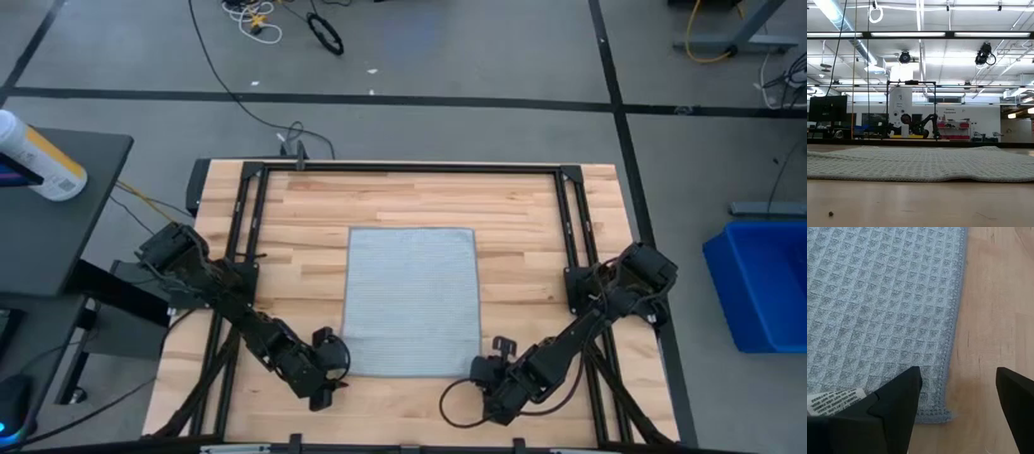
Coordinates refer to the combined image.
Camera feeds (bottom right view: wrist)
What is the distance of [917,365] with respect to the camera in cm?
11.7

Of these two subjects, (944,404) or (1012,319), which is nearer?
(944,404)

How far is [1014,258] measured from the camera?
15.2 cm

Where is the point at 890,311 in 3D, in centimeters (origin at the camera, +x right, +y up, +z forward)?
(-1.7, 1.7, 12.1)

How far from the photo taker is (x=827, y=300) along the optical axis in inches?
4.57

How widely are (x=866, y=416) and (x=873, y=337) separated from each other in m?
0.060

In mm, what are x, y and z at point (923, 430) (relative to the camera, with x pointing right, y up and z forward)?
(2, -49, 109)

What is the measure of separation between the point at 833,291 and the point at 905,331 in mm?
45

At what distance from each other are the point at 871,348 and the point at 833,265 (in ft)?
0.176

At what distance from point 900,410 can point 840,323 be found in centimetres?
6.4

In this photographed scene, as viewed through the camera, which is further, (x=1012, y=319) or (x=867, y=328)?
(x=1012, y=319)

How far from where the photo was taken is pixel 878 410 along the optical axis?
64mm

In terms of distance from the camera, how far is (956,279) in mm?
135

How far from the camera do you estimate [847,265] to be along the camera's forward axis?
4.86 inches

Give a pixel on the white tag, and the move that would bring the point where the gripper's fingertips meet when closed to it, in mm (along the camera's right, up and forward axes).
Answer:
[832, 400], offset (-64, -9, -4)

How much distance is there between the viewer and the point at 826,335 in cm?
11.1

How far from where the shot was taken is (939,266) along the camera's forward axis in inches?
5.31
